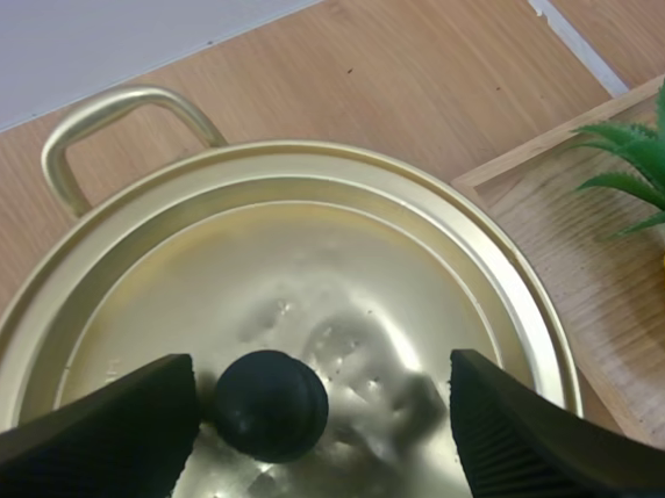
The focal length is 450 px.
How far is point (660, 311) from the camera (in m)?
0.209
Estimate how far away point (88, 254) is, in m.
0.136
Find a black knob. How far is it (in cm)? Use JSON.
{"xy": [269, 405], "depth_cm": 10.0}
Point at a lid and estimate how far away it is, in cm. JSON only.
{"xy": [326, 254], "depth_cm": 14.3}
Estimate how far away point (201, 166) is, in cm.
14.5
